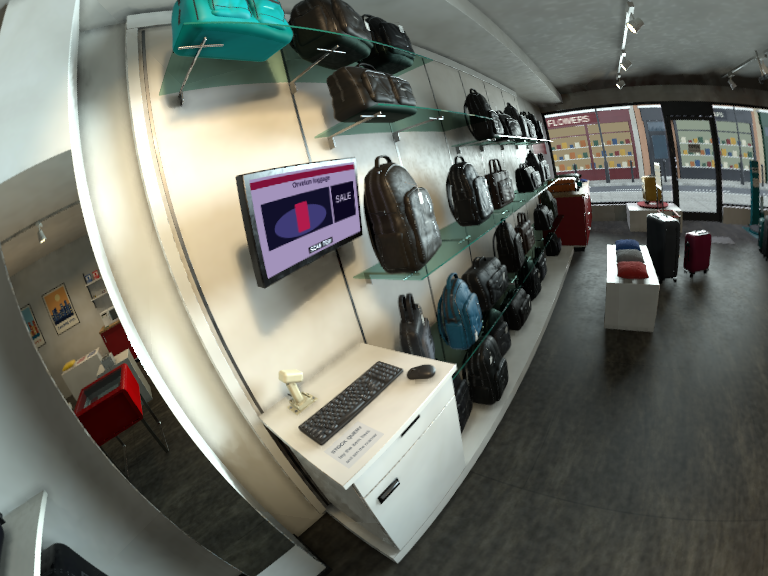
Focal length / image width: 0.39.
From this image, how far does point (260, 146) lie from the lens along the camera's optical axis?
1.012 meters

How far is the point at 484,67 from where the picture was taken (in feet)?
7.776

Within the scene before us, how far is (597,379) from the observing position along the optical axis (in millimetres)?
1701

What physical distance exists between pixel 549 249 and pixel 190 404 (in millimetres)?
4289

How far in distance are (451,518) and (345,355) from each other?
1.023 m

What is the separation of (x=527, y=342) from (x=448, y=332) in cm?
114.0

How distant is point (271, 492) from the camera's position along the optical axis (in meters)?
1.125

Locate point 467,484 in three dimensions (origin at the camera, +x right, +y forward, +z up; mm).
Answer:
(459, 1355, -1080)

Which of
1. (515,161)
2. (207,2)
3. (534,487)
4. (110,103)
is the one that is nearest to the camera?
(207,2)

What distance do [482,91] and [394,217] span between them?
8.197ft

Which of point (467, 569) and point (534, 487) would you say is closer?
point (467, 569)

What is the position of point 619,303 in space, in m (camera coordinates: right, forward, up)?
(2.012, 2.001, -0.132)

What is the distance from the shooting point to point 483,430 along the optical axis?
1570 millimetres

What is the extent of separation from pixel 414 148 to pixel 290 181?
1.154 meters

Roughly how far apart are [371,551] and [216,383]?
3.680ft

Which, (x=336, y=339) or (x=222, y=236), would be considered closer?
(x=222, y=236)

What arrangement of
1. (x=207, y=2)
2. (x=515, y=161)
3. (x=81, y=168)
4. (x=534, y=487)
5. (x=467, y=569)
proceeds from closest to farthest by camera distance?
(x=207, y=2), (x=81, y=168), (x=467, y=569), (x=534, y=487), (x=515, y=161)

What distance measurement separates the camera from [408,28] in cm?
142.3

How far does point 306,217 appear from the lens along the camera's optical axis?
35.73 inches

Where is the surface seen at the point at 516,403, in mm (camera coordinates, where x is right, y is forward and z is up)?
(909, 1810, -792)

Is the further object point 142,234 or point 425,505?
point 425,505

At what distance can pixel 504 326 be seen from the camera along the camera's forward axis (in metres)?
2.087

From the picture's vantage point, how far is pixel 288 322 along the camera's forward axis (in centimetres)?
116.1
